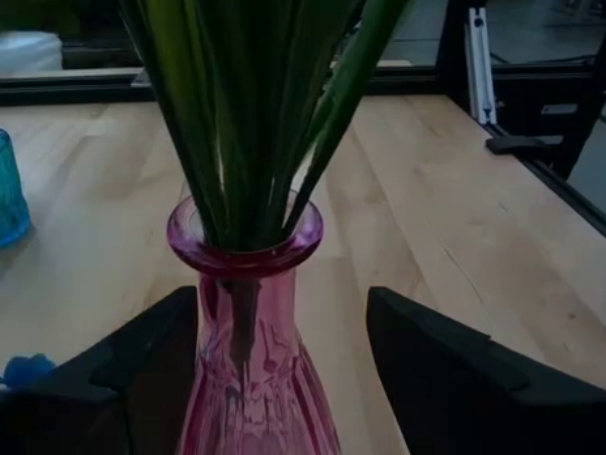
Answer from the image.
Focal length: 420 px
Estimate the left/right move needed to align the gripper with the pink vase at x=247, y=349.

left by 0.011 metres

